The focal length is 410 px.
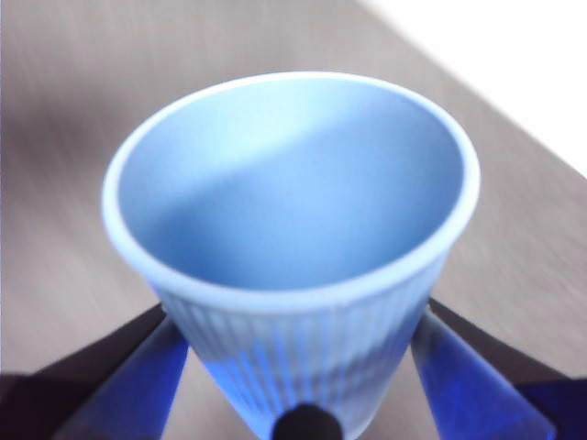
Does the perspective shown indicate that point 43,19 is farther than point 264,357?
Yes

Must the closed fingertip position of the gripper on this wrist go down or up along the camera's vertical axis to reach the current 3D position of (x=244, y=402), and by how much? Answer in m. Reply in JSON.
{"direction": "down", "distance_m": 0.020}

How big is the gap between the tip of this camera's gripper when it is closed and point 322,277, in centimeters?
1.8

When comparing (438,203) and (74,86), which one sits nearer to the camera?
(438,203)

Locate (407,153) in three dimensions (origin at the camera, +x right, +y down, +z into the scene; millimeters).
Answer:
(27, -17, 105)

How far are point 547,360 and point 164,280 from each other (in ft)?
1.598

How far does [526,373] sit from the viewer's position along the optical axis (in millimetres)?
83

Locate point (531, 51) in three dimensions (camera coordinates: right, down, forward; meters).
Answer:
(0.347, -0.252, 0.625)

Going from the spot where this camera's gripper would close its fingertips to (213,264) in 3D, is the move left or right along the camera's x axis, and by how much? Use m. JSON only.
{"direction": "left", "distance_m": 0.027}

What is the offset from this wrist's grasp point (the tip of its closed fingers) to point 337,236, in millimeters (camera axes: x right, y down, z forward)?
(12, -20, 4)

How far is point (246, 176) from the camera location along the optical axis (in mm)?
125

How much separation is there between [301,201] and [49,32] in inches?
15.65

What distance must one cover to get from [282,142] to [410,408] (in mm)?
309

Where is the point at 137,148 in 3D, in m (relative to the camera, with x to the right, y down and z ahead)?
(-0.036, -0.016, 0.092)

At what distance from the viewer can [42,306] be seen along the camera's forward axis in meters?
0.282

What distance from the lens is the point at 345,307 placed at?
62 millimetres

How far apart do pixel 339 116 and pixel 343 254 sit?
4.8 cm

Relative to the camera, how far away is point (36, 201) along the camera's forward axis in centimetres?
31.4

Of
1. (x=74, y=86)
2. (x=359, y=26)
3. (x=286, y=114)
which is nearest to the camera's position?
(x=286, y=114)

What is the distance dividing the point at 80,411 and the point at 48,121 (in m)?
0.353

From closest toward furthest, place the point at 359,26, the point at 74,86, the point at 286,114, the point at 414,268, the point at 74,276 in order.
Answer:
the point at 414,268
the point at 286,114
the point at 74,276
the point at 74,86
the point at 359,26

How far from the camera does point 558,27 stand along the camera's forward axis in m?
0.589

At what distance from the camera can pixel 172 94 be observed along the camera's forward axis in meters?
0.429

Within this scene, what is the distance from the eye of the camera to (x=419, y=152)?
101 millimetres

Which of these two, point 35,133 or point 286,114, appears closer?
point 286,114

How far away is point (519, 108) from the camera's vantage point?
0.683 metres

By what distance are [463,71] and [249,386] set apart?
2.363 feet
